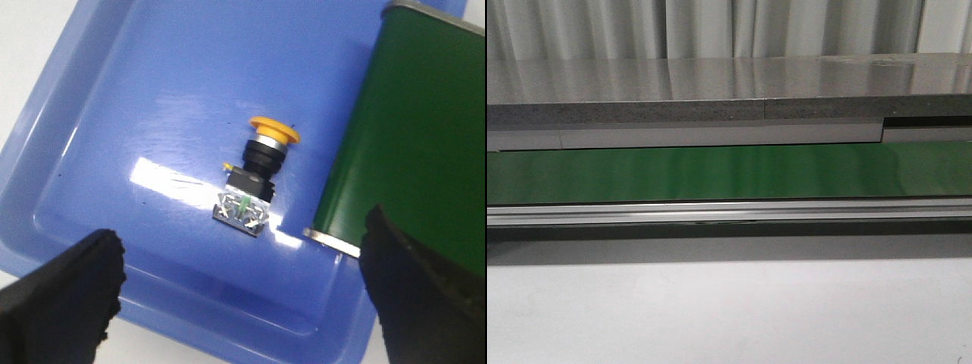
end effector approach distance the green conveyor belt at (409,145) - 4 inches
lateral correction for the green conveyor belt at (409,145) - Right
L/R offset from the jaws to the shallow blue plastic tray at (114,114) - 4 inches left
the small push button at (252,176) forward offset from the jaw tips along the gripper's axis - 5 inches
